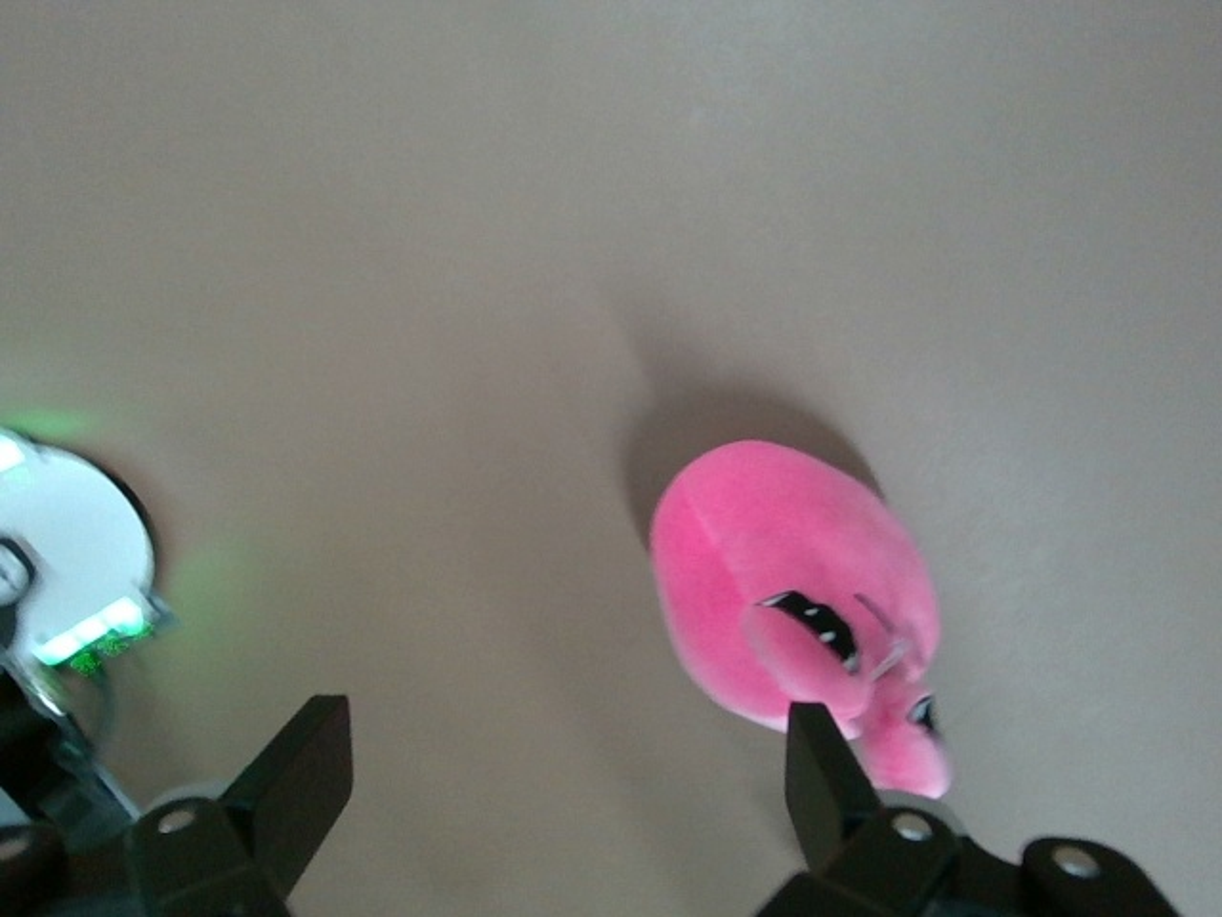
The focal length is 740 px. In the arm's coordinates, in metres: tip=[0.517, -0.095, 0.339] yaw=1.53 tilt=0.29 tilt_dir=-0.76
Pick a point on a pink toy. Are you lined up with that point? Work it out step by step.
Pink toy: at (802, 604)
Going straight down, the gripper lands at: (696, 417)
Offset right in the image ≈ 0.060 m
Offset up in the image ≈ -0.045 m
Image right, in the arm's axes = (cos(yaw), sin(yaw)) = (cos(1.53), sin(1.53)) = (0.041, 0.999)
Image up, in the arm's axes = (-sin(yaw), cos(yaw)) = (-0.999, 0.041)
Move = offset right × image right + offset up × image up = 0.060 × (0.041, 0.999) + (-0.045) × (-0.999, 0.041) = (0.047, 0.058) m
Goal = tip + move = (0.517, -0.095) + (0.047, 0.058) = (0.564, -0.037) m
Distance to move = √(0.047² + 0.058²) = 0.075 m
Lined up (within 0.02 m)? 0.075 ≥ 0.02, so no
